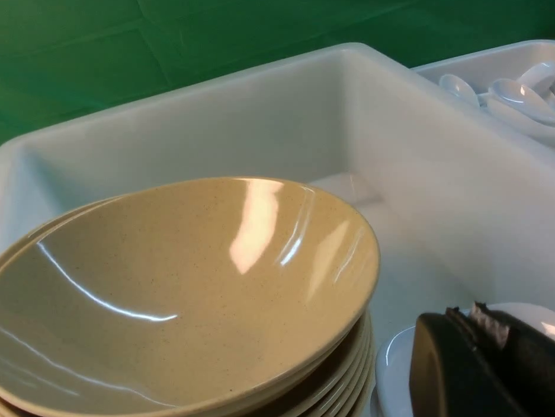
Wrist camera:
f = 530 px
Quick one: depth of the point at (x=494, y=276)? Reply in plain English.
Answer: From where the picture was taken, the point at (x=494, y=276) is about 0.43 m away.
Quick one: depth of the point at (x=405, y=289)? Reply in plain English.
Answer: From where the picture was taken, the point at (x=405, y=289) is about 0.48 m away.
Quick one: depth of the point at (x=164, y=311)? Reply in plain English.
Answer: From where the picture was taken, the point at (x=164, y=311) is about 0.39 m away.
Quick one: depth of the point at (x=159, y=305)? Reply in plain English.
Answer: From where the picture was taken, the point at (x=159, y=305) is about 0.39 m away.
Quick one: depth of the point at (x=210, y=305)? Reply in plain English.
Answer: From where the picture was taken, the point at (x=210, y=305) is about 0.39 m away.
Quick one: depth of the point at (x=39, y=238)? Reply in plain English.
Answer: From where the picture was taken, the point at (x=39, y=238) is about 0.35 m away.
